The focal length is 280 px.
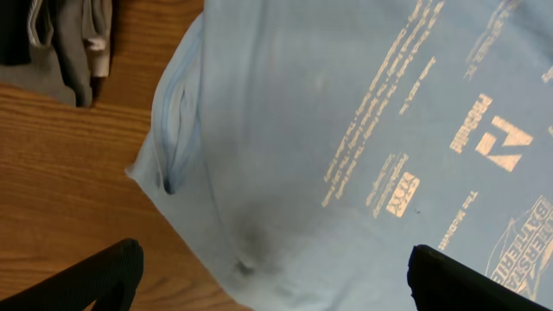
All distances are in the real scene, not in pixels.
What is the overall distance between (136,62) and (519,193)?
378mm

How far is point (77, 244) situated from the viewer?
27.8cm

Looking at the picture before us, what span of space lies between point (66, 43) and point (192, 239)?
0.194 metres

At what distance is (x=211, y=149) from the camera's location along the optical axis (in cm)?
26.3

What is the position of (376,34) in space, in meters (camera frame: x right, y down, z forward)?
(0.088, -0.108, 0.248)

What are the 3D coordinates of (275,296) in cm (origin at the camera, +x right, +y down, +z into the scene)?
(-0.2, 14.1, 28.0)

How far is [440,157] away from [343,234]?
0.379 feet

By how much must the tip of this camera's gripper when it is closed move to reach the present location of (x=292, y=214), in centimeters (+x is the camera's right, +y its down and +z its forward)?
(1.5, 2.2, 17.4)

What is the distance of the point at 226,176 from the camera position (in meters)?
0.266

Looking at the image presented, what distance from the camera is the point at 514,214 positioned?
0.869 feet

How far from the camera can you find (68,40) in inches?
8.06

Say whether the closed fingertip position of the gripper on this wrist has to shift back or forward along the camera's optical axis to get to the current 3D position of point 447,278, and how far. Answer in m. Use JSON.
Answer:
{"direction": "back", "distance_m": 0.020}

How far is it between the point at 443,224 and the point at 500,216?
54mm

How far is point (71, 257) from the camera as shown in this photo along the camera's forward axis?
28.0 cm

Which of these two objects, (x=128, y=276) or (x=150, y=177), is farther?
(x=150, y=177)

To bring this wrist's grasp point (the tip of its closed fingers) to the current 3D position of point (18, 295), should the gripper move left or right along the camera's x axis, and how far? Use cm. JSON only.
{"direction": "left", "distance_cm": 5.4}

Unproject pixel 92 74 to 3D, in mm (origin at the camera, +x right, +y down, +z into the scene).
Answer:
(-163, -71, 244)

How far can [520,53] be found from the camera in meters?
0.248

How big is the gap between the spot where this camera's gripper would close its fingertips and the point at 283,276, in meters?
0.201

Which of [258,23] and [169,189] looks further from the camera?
[169,189]

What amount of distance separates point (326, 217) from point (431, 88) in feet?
0.501

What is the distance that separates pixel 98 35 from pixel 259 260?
235 mm

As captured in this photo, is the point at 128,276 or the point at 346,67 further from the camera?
the point at 346,67

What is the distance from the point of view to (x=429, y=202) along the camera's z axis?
26.5cm

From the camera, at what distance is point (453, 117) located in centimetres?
25.5
